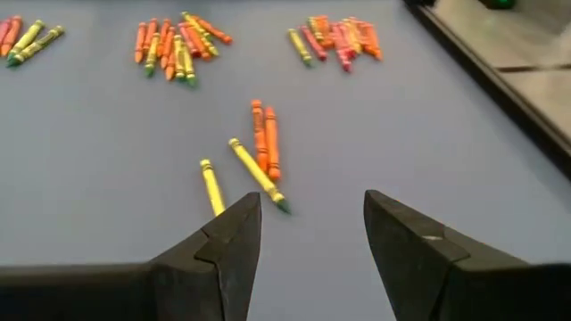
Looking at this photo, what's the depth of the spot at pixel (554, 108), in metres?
That's 1.813m.
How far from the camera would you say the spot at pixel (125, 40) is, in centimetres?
37.5cm from the camera.
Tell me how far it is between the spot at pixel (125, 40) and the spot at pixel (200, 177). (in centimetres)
The distance is about 25.3cm.
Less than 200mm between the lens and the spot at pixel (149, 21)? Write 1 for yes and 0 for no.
0
